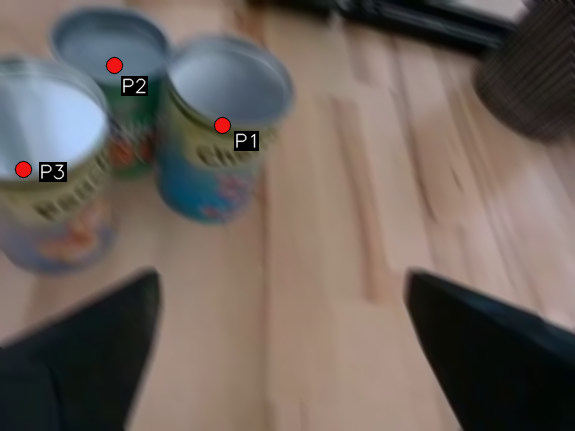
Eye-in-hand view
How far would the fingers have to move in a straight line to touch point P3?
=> about 11.3 centimeters
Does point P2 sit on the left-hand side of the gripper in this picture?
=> yes
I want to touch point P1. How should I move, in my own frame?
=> left 2.6 centimeters, up 3.2 centimeters, forward 9.8 centimeters
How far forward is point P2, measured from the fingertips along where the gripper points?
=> about 13.2 centimeters
